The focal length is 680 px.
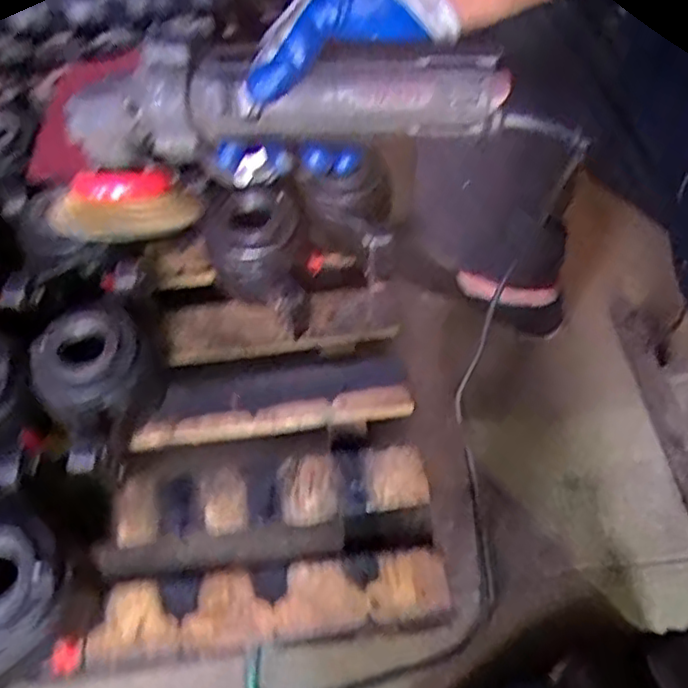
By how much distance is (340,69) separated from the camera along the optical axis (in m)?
0.398

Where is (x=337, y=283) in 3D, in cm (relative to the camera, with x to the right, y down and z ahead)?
(-0.8, -7.2, 80.8)

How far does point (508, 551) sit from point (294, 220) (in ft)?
1.395

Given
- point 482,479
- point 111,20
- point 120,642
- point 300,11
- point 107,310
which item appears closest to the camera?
point 300,11

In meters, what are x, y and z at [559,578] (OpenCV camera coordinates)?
(0.227, 0.247, 0.713)

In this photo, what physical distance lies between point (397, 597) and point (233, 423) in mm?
243

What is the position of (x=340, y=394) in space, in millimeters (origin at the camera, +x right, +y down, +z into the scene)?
(-4, 54, 727)

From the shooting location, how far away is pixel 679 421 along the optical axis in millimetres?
776

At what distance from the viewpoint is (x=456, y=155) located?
0.679m

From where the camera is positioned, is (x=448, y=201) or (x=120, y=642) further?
(x=448, y=201)

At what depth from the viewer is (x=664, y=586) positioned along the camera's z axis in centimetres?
69.4

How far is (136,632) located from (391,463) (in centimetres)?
28.1

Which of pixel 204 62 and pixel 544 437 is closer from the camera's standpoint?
pixel 204 62

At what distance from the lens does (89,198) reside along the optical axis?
1.418 ft

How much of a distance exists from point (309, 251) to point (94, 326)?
0.247m

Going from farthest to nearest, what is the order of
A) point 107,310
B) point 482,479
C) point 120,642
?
point 482,479 → point 107,310 → point 120,642

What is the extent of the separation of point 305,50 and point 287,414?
1.366 ft

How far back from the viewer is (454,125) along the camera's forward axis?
1.352ft

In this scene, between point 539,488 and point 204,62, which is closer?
point 204,62

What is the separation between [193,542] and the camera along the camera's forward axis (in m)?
0.713

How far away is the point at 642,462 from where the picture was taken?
30.42 inches

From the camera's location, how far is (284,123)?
0.399 meters

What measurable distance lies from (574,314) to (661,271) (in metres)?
0.123
